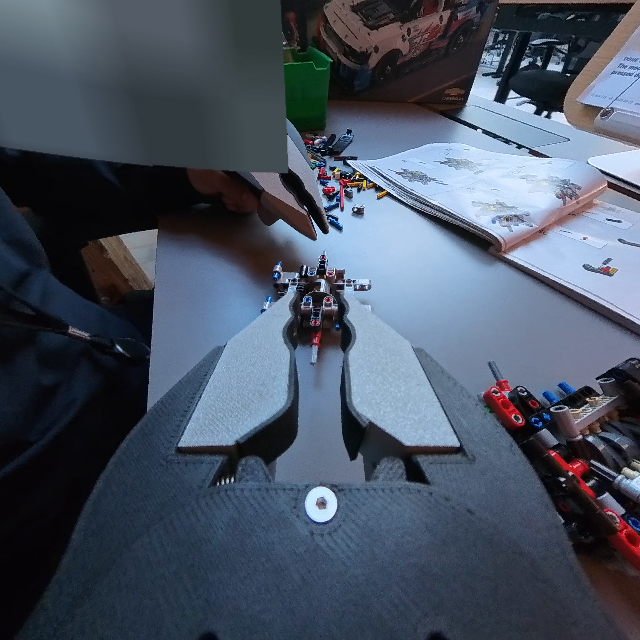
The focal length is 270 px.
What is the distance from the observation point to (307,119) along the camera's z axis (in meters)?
0.52

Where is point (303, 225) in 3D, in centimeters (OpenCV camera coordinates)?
(-1.5, -9.1, 25.7)

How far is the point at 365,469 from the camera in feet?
0.50

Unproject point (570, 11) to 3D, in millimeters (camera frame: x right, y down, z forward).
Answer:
(1311, -1615, 1407)

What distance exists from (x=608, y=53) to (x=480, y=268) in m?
0.35

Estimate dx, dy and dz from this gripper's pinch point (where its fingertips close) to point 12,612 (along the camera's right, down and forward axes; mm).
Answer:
(-198, 203, 21)

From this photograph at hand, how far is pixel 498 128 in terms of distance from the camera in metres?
0.53

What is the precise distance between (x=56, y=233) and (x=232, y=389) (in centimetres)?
44.0

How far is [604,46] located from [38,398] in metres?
0.70

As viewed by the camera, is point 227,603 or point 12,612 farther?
point 12,612

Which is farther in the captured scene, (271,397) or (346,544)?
(271,397)

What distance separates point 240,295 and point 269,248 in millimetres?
75

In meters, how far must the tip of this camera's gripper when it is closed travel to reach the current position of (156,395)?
0.14

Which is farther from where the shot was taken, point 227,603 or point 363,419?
point 363,419

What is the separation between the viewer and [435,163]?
41.7 centimetres

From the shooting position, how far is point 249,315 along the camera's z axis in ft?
0.77

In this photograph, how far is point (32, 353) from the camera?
0.19 m

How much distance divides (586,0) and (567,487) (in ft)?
7.37

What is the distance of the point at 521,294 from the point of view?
0.792 ft

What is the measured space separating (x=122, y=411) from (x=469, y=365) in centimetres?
28.6

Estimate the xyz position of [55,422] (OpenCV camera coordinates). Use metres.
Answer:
(-0.183, 0.071, 0.186)

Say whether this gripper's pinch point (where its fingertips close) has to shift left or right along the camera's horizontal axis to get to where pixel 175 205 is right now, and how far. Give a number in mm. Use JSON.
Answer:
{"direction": "left", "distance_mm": 190}

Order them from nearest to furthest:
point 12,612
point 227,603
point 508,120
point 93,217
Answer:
point 227,603 → point 12,612 → point 93,217 → point 508,120

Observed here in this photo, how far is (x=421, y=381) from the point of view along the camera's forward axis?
82 millimetres

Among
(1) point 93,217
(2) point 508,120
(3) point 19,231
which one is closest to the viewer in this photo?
(3) point 19,231

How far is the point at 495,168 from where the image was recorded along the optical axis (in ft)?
1.25

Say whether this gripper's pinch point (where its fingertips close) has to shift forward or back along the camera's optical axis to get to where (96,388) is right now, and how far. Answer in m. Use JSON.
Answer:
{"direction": "forward", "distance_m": 0.064}
